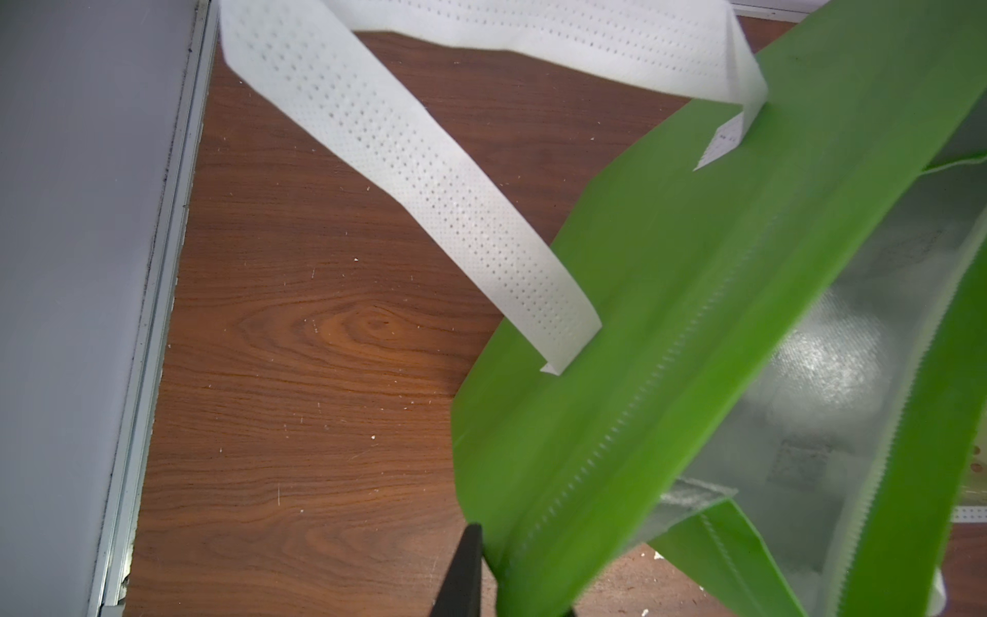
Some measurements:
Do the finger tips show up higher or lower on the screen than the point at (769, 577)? higher
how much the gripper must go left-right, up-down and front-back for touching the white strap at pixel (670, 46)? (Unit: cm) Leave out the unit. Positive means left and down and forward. -5.2, -11.2, 6.5
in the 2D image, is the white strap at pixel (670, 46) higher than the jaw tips yes
